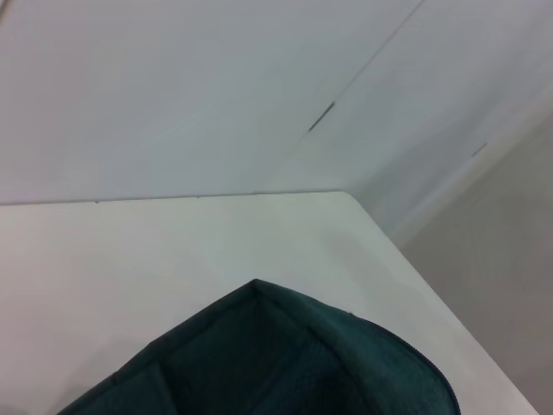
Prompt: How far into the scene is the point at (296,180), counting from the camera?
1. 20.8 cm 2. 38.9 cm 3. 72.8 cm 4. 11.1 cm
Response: 3

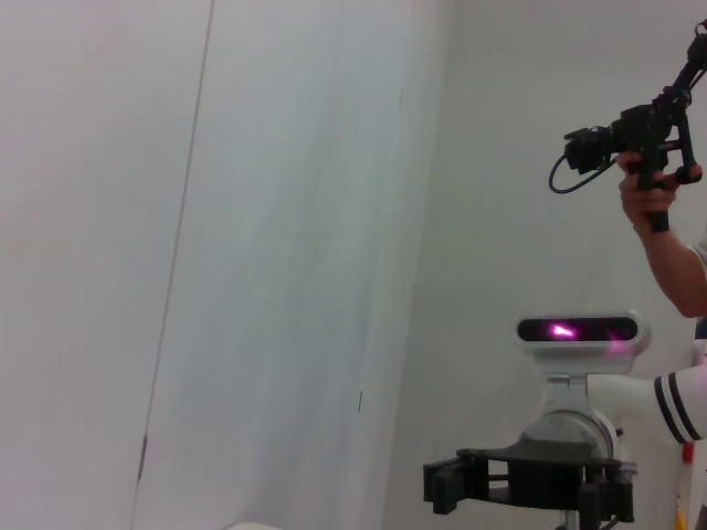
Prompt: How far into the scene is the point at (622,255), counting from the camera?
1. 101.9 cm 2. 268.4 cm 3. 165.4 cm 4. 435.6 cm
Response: 3

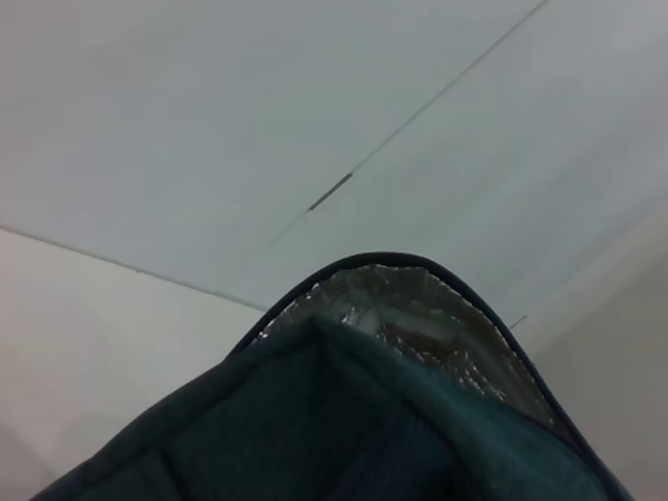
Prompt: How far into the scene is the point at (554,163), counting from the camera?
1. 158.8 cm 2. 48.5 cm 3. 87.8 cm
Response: 3

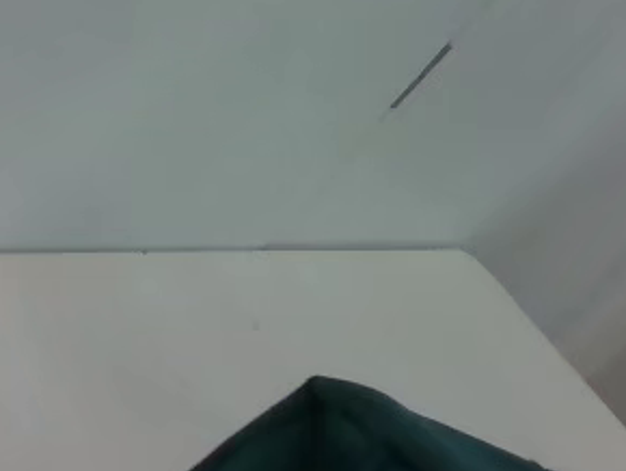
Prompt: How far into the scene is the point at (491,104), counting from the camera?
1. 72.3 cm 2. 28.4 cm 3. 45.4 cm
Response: 1

